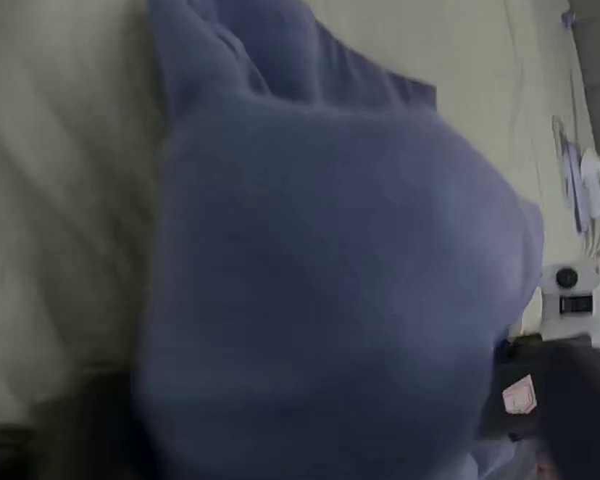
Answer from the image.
Find the distance between the spot at pixel (564, 145) and the camera. In cm, please.
55.3 cm
Depth check: is the spot at pixel (591, 101) in front of the spot at pixel (478, 11) from the camera's point of view? Answer yes or no.
no
Camera-wise, the spot at pixel (567, 201) or the spot at pixel (528, 116), which is closer?
the spot at pixel (528, 116)
At what distance from the camera does the spot at pixel (559, 152) appear, in cm?
52.4 cm
Along the viewing direction, how far away is the spot at pixel (586, 172), in cm?
63.4 cm
